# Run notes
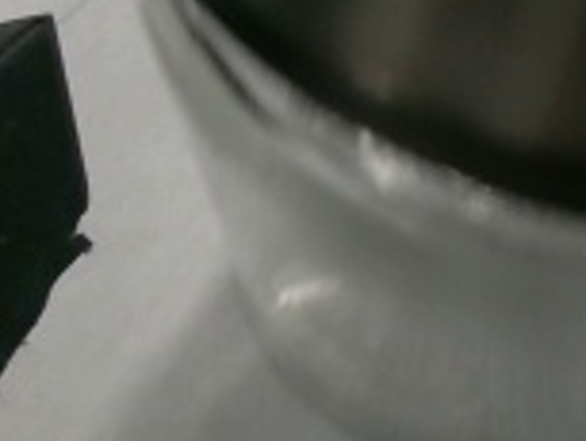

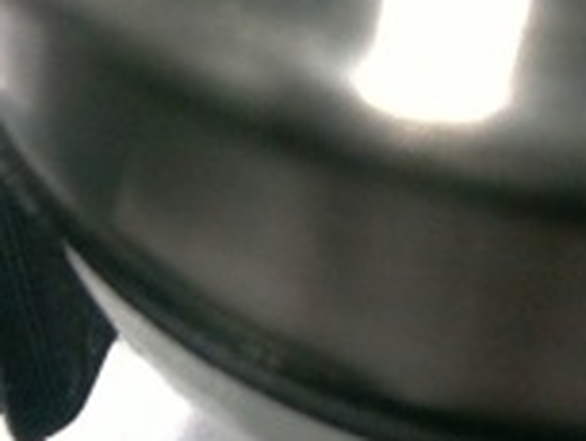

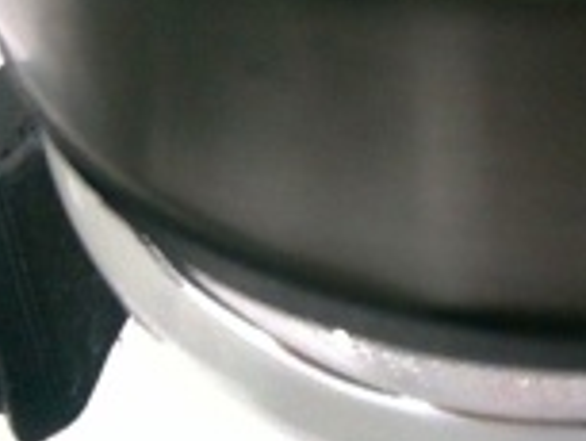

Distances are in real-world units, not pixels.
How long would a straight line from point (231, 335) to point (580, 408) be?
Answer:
3.0 centimeters
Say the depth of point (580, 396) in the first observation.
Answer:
12.6 centimeters
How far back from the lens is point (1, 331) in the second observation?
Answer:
8.7 centimeters
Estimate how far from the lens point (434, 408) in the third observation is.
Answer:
6.9 centimeters
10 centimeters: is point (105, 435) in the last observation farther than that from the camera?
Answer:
Yes
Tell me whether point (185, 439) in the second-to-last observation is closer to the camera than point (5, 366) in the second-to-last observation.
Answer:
No
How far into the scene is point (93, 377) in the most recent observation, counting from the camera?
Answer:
9.5 centimeters
